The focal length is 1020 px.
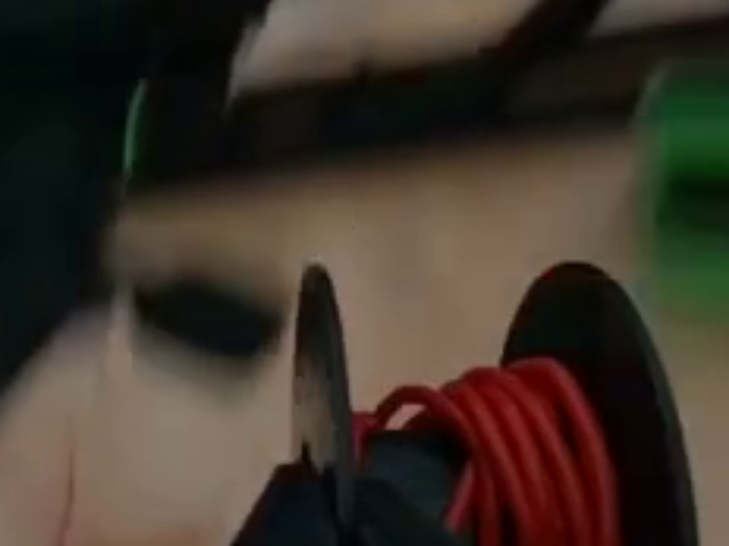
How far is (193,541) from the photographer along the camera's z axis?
0.407 metres

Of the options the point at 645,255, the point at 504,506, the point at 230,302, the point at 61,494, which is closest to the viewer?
the point at 504,506

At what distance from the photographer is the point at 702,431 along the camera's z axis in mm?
446

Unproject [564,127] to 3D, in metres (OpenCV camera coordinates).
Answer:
(0.108, -0.080, 0.583)

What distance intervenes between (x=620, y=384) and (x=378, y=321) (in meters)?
0.350

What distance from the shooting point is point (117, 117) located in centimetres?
30.9

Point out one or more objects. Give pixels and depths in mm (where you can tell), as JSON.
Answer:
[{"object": "spool", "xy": [604, 475], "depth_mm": 136}, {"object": "red cord", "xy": [510, 475]}]

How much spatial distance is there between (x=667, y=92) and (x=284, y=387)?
0.808 ft

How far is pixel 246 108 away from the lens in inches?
22.76

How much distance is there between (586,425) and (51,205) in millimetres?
174

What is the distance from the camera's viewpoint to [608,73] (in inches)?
23.53

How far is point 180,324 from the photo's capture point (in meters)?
0.293

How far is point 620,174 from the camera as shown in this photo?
56.2cm

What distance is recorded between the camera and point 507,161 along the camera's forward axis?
57.0 centimetres

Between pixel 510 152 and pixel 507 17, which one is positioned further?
pixel 507 17

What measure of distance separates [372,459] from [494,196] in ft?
1.390

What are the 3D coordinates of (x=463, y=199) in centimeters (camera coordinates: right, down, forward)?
(5.0, -3.8, 55.0)

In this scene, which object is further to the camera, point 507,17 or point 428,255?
point 507,17
